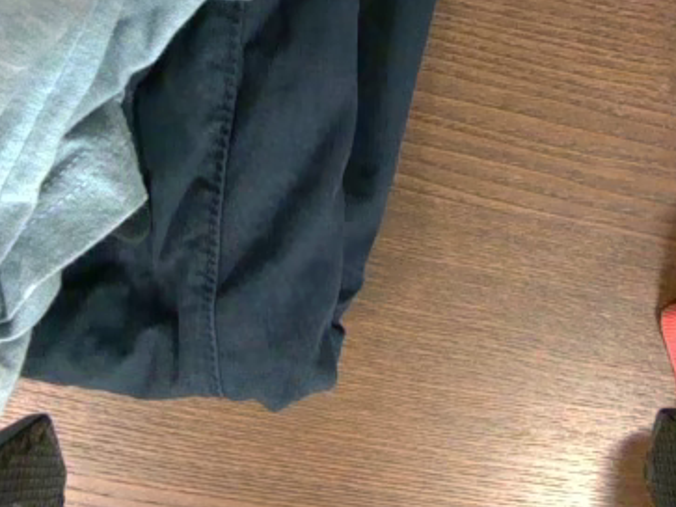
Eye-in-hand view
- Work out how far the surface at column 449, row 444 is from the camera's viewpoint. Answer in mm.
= 245
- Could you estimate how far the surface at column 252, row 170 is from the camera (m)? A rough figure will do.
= 0.18
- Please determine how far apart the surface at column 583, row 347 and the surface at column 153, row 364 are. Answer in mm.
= 157
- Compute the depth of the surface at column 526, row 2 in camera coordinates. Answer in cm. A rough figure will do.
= 20
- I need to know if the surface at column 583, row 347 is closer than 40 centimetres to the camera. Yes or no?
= Yes.
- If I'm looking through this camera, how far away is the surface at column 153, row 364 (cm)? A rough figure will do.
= 20
